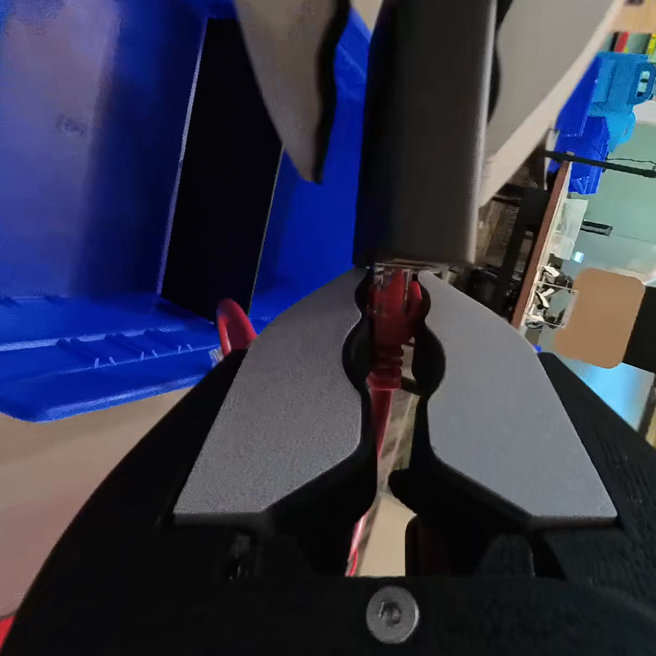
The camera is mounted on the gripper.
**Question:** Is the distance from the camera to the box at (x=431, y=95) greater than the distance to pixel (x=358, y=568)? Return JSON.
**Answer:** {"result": false}

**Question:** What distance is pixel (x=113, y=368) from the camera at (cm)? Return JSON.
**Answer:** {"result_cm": 22.1}

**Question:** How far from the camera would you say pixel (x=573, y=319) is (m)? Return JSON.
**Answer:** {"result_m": 1.536}

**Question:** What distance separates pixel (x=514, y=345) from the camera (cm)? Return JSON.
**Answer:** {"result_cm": 9.1}

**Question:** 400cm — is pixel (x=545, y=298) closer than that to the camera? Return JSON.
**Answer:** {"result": true}

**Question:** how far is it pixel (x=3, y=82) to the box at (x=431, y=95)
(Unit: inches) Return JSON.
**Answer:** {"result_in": 9.0}

